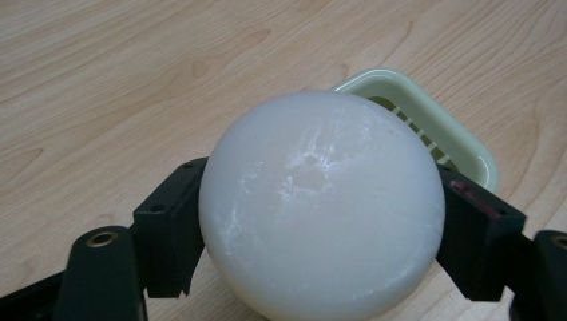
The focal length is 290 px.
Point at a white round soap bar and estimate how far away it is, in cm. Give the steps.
Pixel: (321, 203)
Edge pixels: (199, 205), (443, 205)
Apparent size = 443 − 199 = 244 px
Physical size ≈ 6.2 cm
Distance = focal length × physical size / apparent size = 290 × 6.2 / 244 = 7.4 cm
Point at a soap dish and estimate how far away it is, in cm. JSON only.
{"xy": [384, 86], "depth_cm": 15.1}
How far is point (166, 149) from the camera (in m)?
0.169
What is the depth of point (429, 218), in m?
0.072
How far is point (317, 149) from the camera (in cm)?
7.3
